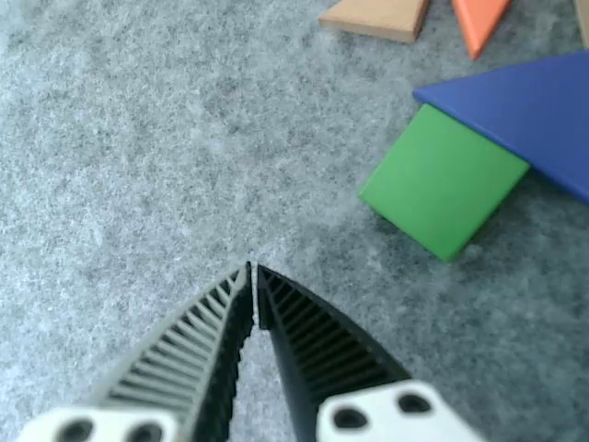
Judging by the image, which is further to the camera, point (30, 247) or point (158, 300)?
point (30, 247)

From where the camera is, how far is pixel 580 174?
0.113 meters

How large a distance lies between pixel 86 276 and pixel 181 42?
0.359 feet

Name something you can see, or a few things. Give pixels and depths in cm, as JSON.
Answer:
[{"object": "blue triangle", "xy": [525, 105], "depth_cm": 11.9}, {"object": "green square", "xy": [446, 180], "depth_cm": 12.5}]

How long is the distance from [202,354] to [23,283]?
0.503 feet

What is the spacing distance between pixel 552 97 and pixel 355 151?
5.9 centimetres

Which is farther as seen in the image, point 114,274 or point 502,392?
point 114,274

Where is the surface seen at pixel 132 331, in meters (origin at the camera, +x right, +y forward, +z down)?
(-0.066, 0.172, 0.045)

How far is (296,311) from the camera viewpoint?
109 mm

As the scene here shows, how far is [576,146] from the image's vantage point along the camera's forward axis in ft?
0.374

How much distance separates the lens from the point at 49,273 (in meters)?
0.193

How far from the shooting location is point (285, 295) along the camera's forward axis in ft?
0.388

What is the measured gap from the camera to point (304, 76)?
0.508 ft

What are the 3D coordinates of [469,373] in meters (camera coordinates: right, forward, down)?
(0.054, 0.127, 0.046)

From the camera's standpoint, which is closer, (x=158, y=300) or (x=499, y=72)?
(x=499, y=72)

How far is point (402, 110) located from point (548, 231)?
5.9 cm

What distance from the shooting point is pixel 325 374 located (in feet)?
0.286

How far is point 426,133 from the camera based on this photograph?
12.8 centimetres
